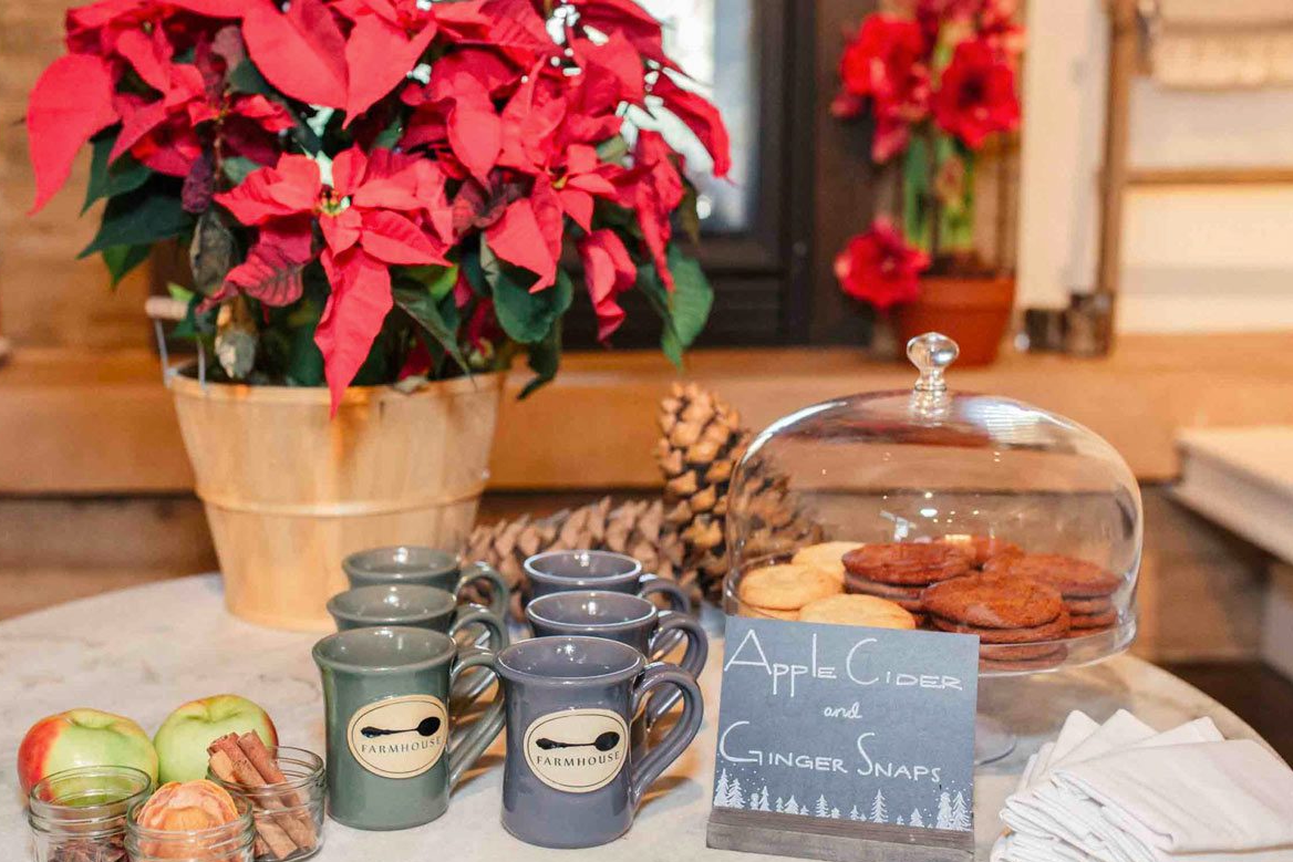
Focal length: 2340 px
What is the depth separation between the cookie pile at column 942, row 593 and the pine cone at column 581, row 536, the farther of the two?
0.24 metres
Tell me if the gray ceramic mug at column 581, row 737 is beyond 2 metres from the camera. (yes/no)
no
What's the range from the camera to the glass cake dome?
1.65 metres
